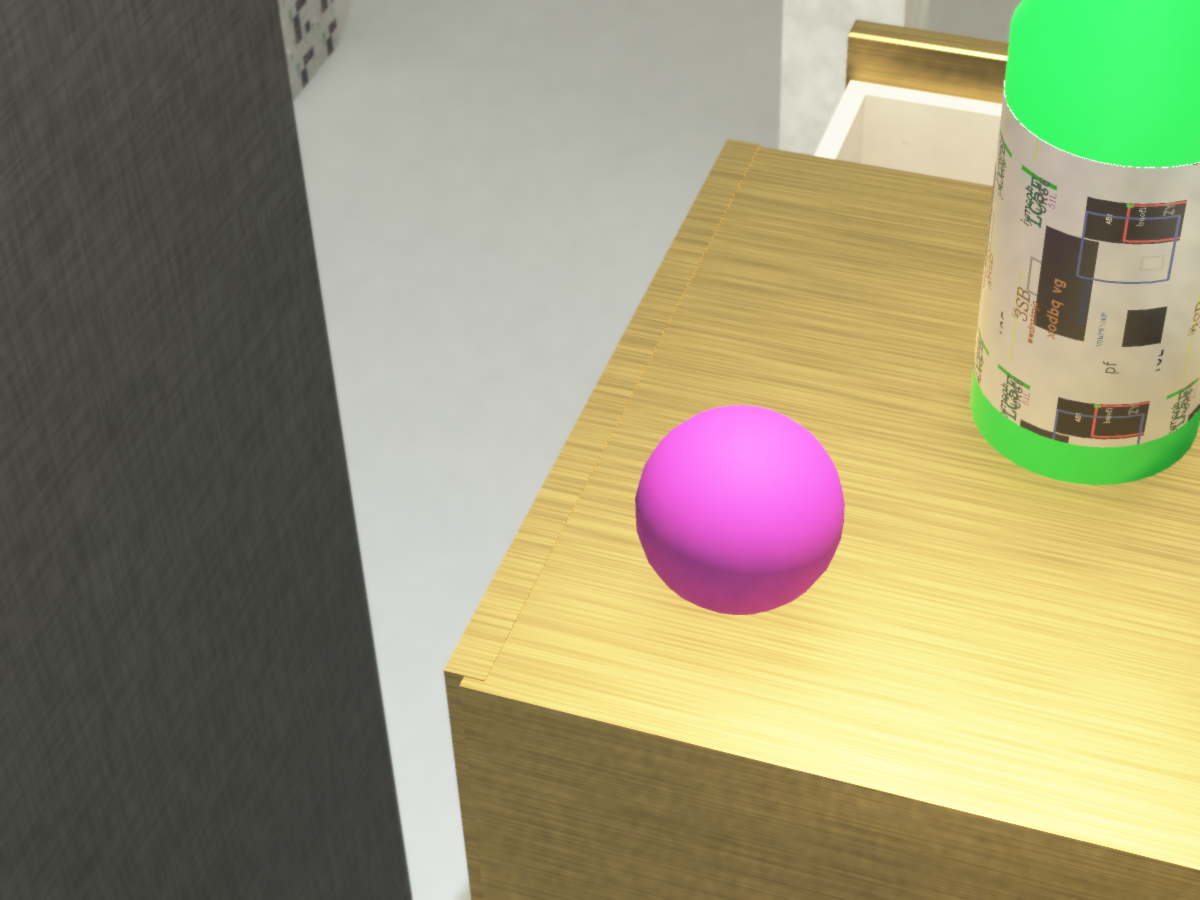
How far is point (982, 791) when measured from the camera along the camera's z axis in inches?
21.65

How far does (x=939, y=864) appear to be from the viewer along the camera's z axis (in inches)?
22.16

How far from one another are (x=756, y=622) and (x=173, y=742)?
845mm

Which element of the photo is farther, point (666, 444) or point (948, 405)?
point (948, 405)

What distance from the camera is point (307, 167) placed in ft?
9.666

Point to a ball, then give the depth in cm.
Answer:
(739,510), 55.9 cm

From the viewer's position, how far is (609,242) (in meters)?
2.799

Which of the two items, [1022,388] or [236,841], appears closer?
[1022,388]

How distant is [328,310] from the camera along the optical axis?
8.903 feet

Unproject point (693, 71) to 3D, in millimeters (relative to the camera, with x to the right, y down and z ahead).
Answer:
(133, -540, 3093)

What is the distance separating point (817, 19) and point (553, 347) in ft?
1.704

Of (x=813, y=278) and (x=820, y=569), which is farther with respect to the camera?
(x=813, y=278)

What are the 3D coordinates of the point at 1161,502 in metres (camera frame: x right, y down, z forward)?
(0.162, 0.015, 0.625)

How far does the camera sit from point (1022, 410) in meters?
0.625

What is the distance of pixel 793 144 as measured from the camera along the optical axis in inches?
110.29

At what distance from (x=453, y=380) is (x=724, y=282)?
1.910 m

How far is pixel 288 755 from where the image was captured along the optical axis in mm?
1559

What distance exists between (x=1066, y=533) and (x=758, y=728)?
11.5 cm
